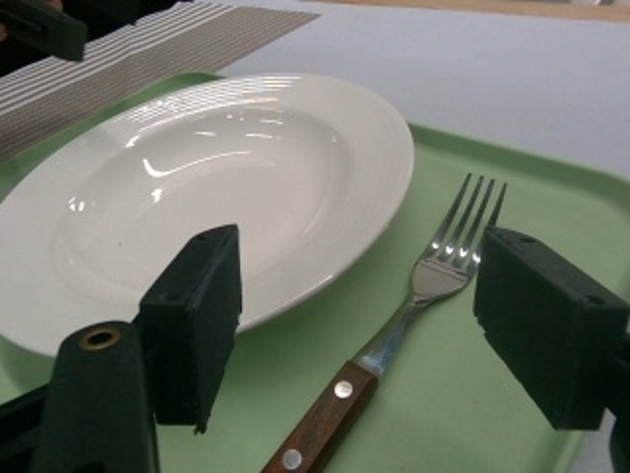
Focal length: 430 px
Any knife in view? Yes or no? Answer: No.
Where in the image do you see a fork, and how far from the camera (in m)? Answer: [436, 267], 0.189 meters
From the camera, how far is the surface at [312, 56]? Tell me briefly. Answer: Around 0.398 meters.
